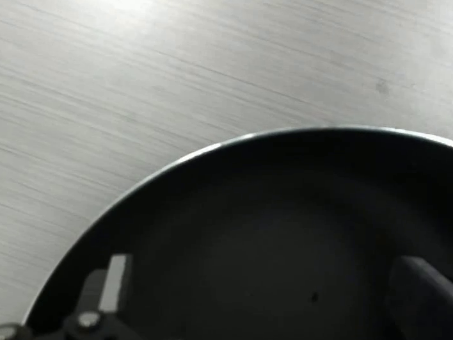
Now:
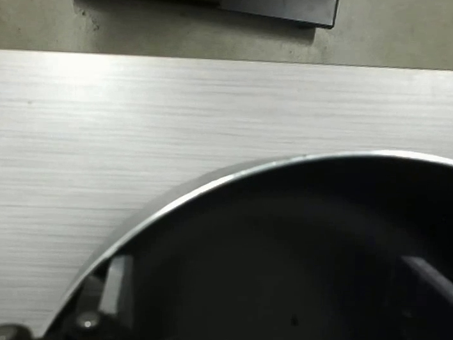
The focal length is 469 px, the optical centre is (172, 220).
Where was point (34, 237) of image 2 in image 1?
out of view
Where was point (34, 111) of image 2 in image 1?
out of view
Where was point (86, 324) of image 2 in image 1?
on the gripper
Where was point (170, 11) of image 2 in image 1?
out of view
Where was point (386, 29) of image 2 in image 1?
out of view
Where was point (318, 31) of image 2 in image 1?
out of view
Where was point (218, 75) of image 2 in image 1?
out of view
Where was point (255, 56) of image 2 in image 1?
out of view
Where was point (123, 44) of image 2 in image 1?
out of view
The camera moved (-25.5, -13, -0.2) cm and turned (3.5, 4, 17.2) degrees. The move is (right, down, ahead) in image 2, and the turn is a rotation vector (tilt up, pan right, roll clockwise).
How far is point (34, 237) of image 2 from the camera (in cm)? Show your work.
In image 1: out of view, so can't triangulate
Depth by eye ~ 25.9 cm
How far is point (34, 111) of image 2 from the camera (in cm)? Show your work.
In image 1: out of view, so can't triangulate
Depth by eye ~ 25.2 cm
